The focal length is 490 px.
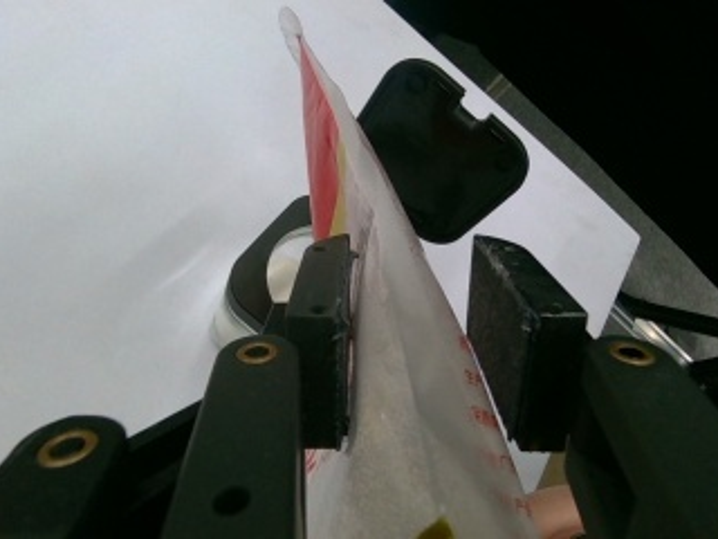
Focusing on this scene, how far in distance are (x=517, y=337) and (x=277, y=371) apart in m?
0.040

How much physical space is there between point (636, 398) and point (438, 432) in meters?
0.028

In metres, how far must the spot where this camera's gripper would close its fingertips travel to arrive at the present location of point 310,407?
0.041

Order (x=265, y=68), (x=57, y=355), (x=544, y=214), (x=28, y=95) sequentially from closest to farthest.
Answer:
1. (x=57, y=355)
2. (x=28, y=95)
3. (x=265, y=68)
4. (x=544, y=214)

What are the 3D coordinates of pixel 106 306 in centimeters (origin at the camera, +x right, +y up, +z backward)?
(-13.6, -2.0, -26.2)

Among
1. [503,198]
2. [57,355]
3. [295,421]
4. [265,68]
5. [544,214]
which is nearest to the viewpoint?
[295,421]

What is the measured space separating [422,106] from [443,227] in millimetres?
59

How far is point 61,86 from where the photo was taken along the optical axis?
29.7 centimetres

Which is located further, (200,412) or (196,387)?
(196,387)

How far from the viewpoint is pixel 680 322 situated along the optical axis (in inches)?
48.30

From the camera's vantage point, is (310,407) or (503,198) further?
(503,198)

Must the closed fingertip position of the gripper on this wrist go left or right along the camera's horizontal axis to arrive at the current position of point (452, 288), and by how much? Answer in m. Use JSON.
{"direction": "right", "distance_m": 0.056}

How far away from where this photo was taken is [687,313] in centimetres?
122.5

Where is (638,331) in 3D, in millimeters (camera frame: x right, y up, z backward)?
(749, -165, -1290)

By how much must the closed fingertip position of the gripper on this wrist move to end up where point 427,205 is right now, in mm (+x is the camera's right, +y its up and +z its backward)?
(21, 37, -117)

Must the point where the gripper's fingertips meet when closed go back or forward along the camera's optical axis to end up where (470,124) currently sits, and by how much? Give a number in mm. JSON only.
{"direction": "forward", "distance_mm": 82}

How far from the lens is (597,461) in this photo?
72 millimetres

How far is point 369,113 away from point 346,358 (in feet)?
0.512

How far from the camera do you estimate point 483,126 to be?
0.631 ft

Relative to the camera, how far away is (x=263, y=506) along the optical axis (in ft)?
0.161

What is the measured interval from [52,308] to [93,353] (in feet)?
0.104

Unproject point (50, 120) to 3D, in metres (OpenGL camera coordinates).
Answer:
(-0.183, 0.089, -0.287)

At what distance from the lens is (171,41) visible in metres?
0.338

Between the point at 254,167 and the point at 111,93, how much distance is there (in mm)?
100

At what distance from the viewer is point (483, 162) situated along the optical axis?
20.1 cm

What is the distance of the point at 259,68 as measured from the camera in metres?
0.357

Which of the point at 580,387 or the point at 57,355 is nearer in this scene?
the point at 580,387
